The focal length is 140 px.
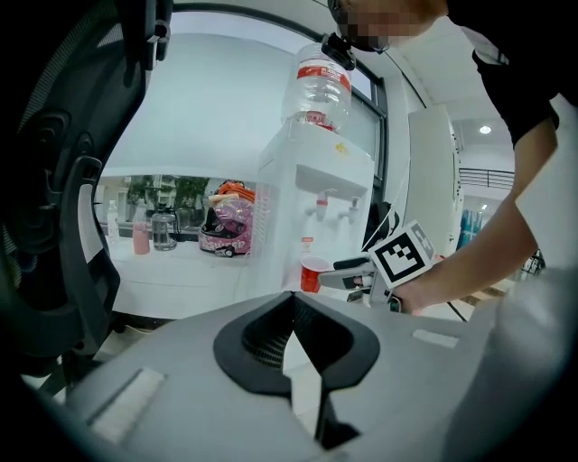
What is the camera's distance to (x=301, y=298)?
97 mm

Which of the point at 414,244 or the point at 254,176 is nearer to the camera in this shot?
the point at 414,244

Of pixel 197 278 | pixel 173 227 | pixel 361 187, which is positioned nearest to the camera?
pixel 361 187

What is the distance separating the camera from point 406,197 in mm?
1021

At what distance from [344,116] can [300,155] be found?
1.007ft

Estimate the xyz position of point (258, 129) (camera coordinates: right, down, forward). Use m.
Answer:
(-0.202, -0.626, 0.728)

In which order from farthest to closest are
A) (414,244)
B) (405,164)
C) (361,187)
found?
(405,164)
(361,187)
(414,244)

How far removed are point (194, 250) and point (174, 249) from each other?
0.103 meters

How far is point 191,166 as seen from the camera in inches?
24.60

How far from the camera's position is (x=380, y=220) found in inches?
34.23

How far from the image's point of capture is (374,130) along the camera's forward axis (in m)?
1.145

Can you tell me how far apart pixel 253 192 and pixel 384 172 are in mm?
1337

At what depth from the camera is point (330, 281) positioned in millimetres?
241

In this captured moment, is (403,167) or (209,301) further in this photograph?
(403,167)

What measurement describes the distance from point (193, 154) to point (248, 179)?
35.4cm

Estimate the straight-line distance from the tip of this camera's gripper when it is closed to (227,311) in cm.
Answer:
6.0

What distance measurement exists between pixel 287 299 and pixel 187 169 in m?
0.866

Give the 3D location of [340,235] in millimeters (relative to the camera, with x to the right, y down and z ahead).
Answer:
(134, 15, 357)

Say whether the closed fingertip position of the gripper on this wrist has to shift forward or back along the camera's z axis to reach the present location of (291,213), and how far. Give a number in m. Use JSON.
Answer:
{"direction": "forward", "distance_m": 0.164}

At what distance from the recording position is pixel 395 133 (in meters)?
1.063

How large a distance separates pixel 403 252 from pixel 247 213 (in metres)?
0.508

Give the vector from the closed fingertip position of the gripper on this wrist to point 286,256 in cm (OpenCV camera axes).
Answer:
(-1.8, 0.6, 18.4)

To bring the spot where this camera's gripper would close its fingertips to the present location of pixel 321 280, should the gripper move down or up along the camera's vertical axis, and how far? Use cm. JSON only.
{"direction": "down", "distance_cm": 4.4}

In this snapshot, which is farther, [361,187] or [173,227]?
[173,227]

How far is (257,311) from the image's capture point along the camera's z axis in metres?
0.077

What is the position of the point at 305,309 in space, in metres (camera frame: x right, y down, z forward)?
(0.010, 0.058, 0.090)

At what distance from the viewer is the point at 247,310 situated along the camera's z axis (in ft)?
0.256
